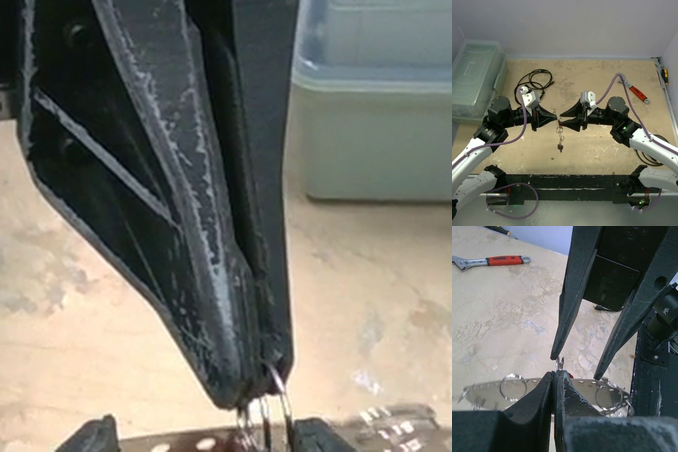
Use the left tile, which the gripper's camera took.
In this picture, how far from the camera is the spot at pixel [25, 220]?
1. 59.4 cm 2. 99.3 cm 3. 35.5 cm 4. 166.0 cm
1
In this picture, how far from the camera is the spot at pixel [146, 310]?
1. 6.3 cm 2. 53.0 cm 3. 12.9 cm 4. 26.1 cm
2
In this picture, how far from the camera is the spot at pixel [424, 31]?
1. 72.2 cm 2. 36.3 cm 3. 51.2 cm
3
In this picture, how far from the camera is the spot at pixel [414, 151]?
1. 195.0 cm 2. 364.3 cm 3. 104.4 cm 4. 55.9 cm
4
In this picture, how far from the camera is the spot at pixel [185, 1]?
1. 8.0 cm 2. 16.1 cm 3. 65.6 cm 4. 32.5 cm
2
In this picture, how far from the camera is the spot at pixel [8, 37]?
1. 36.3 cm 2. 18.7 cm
2
